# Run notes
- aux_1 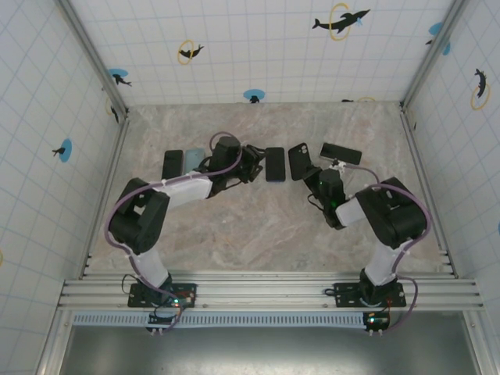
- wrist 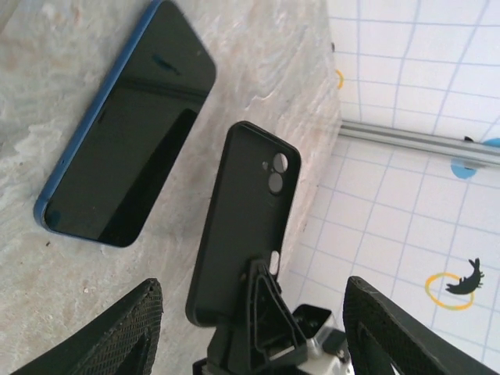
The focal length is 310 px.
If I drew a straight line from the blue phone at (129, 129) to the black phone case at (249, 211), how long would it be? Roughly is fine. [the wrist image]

0.10 meters

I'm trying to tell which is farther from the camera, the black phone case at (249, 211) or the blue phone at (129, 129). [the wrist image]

the black phone case

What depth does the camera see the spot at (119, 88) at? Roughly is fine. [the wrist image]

0.16 meters

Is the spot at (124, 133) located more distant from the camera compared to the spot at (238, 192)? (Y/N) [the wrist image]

N

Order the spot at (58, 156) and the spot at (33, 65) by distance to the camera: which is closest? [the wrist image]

the spot at (33, 65)

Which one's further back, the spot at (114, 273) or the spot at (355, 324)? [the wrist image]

the spot at (114, 273)

